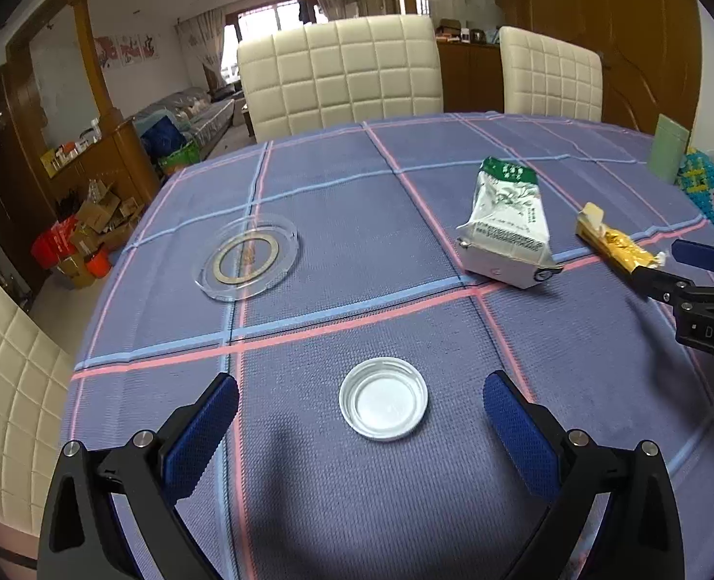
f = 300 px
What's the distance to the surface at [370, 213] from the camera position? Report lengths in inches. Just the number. 9.4
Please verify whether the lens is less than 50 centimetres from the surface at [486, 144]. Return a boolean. true
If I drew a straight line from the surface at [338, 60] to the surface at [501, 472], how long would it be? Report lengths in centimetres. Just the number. 62.6
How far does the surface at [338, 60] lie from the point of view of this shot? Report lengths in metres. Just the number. 0.444
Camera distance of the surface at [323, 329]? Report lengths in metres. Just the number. 0.169
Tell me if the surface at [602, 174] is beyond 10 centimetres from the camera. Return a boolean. true
